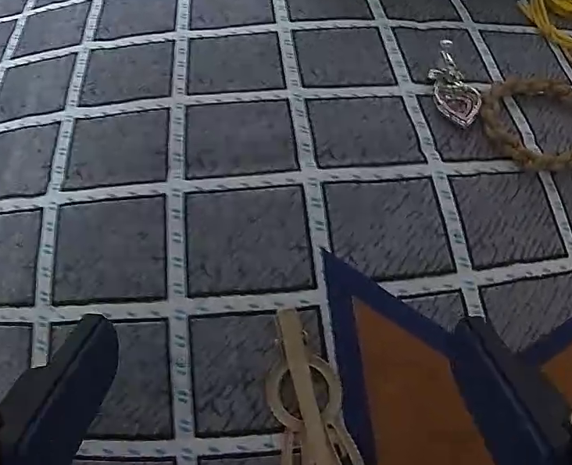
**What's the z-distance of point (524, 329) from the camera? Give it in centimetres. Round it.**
About 13 cm.

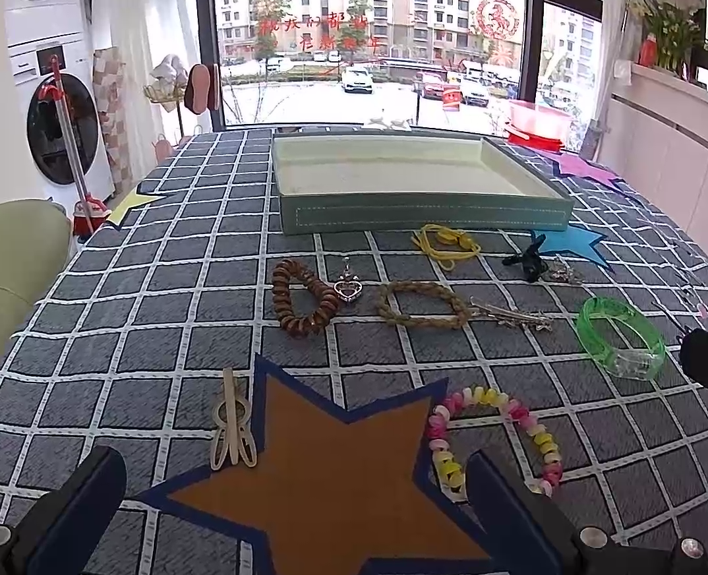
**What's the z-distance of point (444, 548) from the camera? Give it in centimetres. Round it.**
About 14 cm.

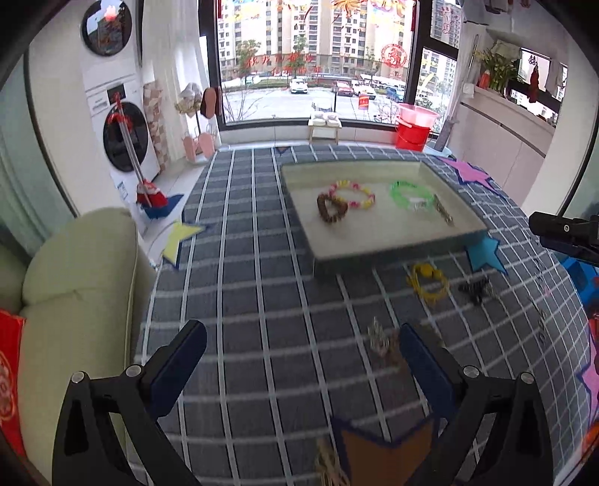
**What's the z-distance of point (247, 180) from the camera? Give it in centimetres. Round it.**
About 39 cm.

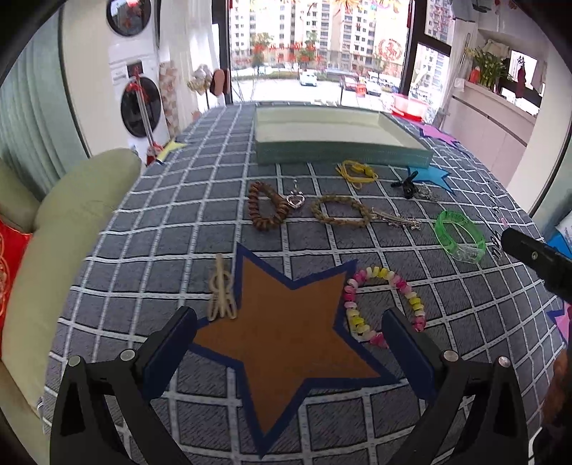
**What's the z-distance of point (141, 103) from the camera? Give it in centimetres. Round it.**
About 85 cm.

